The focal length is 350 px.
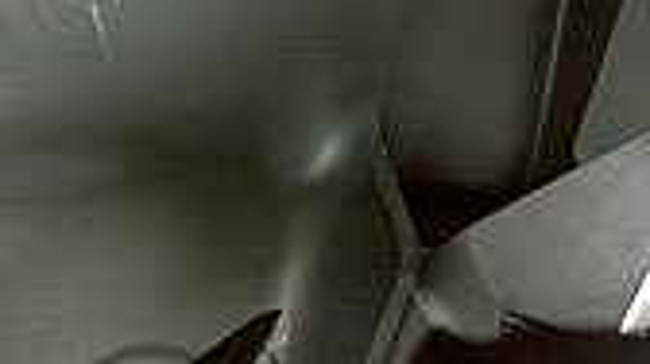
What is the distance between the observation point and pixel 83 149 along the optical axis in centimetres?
12.1

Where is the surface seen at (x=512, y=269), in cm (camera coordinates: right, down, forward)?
(7.8, 3.1, 14.0)

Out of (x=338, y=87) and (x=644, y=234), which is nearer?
(x=644, y=234)

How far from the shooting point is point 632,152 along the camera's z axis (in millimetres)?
116

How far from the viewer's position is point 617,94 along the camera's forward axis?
0.882 feet

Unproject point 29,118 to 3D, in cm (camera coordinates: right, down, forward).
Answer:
(-9.4, -2.4, 11.1)

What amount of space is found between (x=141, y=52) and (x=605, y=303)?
0.18 meters

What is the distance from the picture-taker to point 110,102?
121 millimetres

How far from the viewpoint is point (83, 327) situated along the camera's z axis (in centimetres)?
13.3

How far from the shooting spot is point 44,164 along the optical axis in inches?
4.59

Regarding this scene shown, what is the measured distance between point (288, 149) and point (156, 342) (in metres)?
0.10

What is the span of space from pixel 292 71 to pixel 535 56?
0.21m

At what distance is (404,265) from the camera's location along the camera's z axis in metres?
0.15

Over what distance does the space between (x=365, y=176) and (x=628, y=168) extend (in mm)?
95

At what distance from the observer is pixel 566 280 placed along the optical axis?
0.13 meters

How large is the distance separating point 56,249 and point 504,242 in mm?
171

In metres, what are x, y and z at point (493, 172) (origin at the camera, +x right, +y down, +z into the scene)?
(0.133, -0.015, 0.267)

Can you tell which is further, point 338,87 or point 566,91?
point 566,91

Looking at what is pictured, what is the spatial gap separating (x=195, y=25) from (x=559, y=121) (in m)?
0.27

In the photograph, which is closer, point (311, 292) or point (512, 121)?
point (311, 292)

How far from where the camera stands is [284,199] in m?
0.16

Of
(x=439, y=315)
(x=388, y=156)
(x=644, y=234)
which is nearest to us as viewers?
(x=644, y=234)

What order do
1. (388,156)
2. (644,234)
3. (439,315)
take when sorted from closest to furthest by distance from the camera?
(644,234), (439,315), (388,156)
